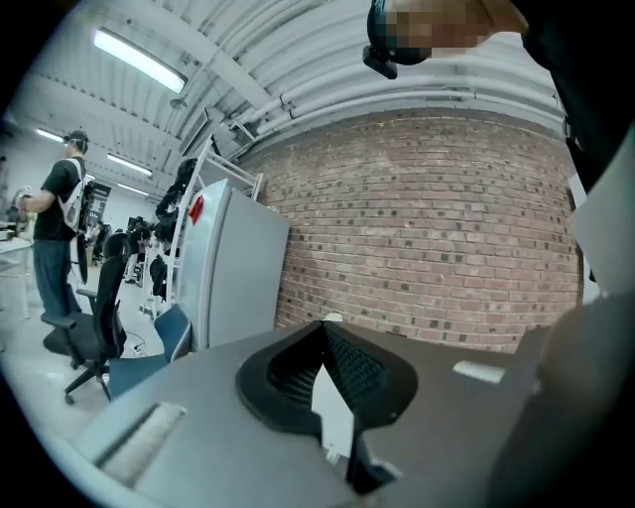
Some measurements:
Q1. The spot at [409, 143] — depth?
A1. From where the picture was taken, the spot at [409, 143] is about 80.0 cm away.

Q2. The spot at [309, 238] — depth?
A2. From where the picture was taken, the spot at [309, 238] is about 103.7 cm away.

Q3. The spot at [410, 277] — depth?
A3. From where the picture was taken, the spot at [410, 277] is about 70.6 cm away.

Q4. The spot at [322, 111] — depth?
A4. From where the picture was taken, the spot at [322, 111] is about 98.2 cm away.

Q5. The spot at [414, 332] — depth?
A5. From where the picture was taken, the spot at [414, 332] is about 64.2 cm away.

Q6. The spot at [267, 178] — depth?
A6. From where the picture was taken, the spot at [267, 178] is about 140.8 cm away.

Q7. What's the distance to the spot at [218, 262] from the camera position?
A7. The spot at [218, 262] appears at a camera distance of 61.4 cm.

